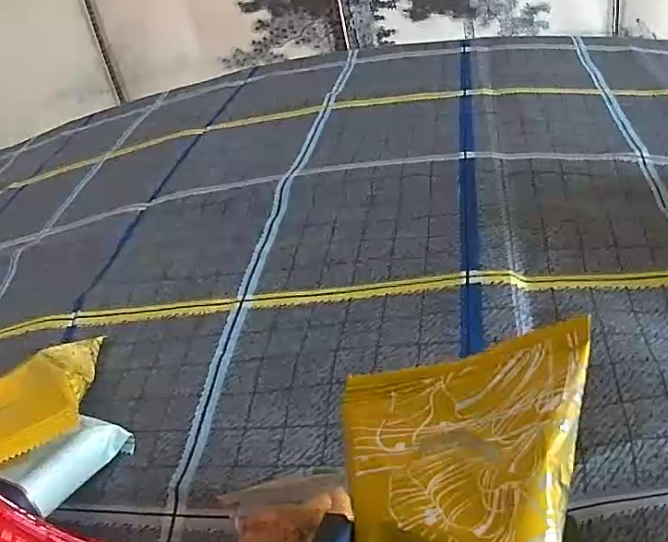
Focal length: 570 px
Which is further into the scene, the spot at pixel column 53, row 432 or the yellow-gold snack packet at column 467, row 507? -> spot at pixel column 53, row 432
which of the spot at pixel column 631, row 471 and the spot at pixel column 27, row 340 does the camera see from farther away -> spot at pixel column 27, row 340
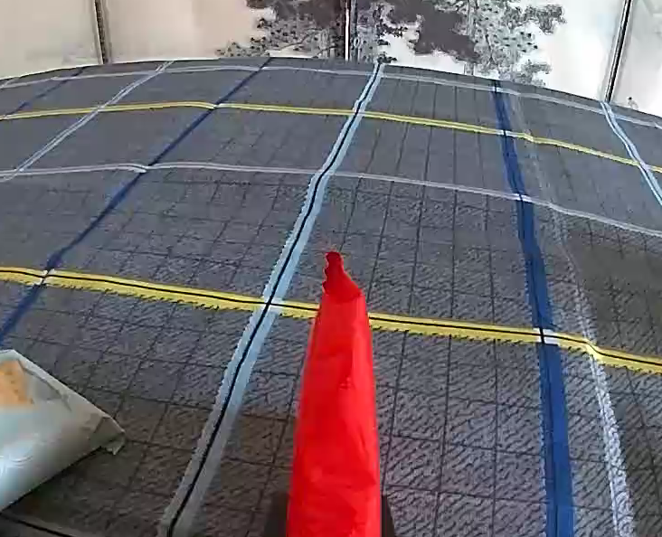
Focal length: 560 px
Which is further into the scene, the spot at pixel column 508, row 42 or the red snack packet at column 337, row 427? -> spot at pixel column 508, row 42
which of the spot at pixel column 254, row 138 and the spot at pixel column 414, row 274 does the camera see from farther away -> spot at pixel column 254, row 138
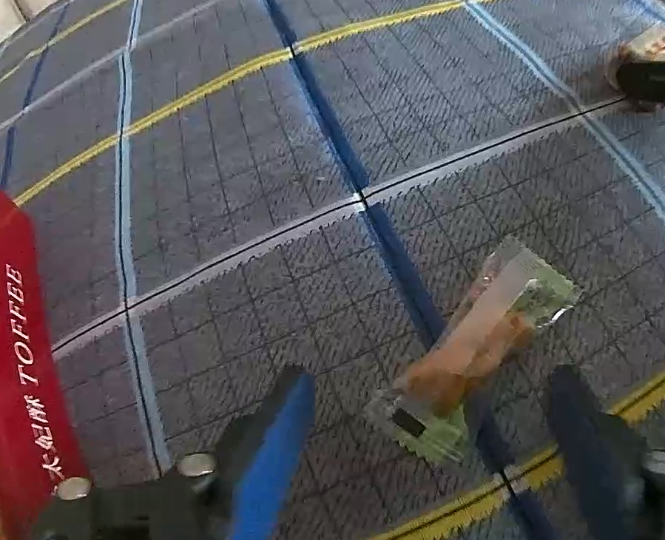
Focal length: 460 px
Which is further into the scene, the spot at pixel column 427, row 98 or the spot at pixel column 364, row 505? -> spot at pixel column 427, row 98
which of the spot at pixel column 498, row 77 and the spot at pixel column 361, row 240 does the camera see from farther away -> spot at pixel column 498, row 77
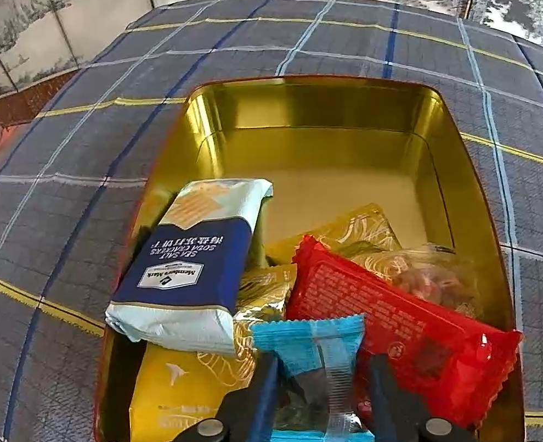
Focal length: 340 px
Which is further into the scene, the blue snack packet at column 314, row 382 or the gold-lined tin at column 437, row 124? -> gold-lined tin
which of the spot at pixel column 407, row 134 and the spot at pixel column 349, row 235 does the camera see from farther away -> spot at pixel column 407, row 134
